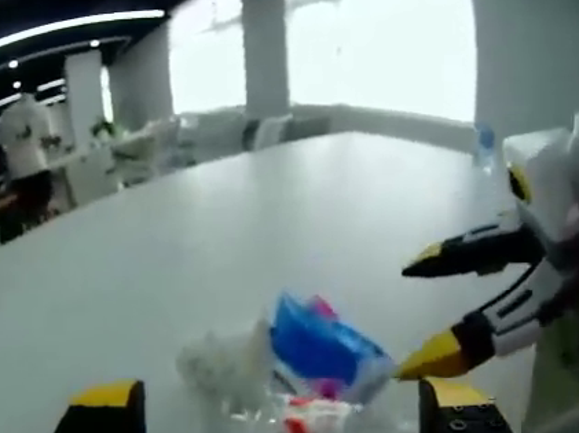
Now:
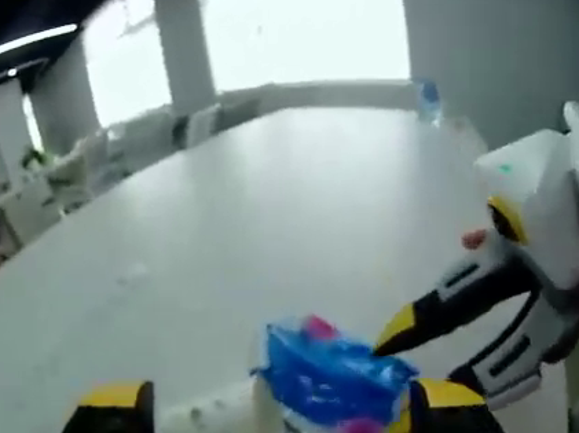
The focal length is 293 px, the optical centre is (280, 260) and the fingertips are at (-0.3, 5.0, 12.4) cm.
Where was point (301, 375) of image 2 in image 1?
[299, 339]
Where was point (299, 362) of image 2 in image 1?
[299, 328]
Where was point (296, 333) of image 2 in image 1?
[302, 307]
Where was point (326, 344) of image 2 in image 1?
[324, 321]
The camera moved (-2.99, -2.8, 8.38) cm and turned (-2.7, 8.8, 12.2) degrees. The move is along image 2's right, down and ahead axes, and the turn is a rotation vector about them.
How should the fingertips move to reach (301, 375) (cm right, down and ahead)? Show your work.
In image 1: (299, 339)
Lens distortion: too large to triangulate
Depth by eye ~ 22.4 cm
Right of the camera ~ 1.7 cm
Down from the camera ~ 9.4 cm
From the fingertips = (right, down, depth) - fingertips = (1.7, 9.4, 22.4) - (-0.3, 5.0, 12.4) = (2.0, 4.4, 10.0) cm
Between the fingers? no
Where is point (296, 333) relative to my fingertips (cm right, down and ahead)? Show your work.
In image 1: (302, 307)
Lens distortion: small
Corrected for the turn = (302, 307) rotated by (2.7, -8.8, -12.2) degrees = (265, 292)
Disparity in y = 292 - 333 = -41 px
Pixels from centre = 292 - 260 = 32 px
Depth = (focal length * move down - pixels from centre * move ahead) / disparity = (293 * (-2.8) - 32 * 8.38) / (-41) = (-820.4 - 268.16) / (-41) = -1088.56 / (-41) = 26.6 cm
Right of the camera ~ 1.5 cm
Down from the camera ~ 6.8 cm
From the fingertips = (right, down, depth) - fingertips = (1.5, 6.8, 26.6) - (-0.3, 5.0, 12.4) = (1.8, 1.8, 14.2) cm
Between the fingers? no
